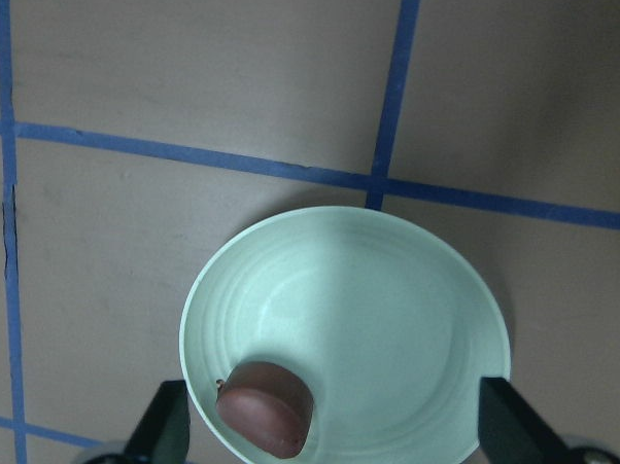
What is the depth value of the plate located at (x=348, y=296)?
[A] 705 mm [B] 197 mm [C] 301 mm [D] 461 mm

C

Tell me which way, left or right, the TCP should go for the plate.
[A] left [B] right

B

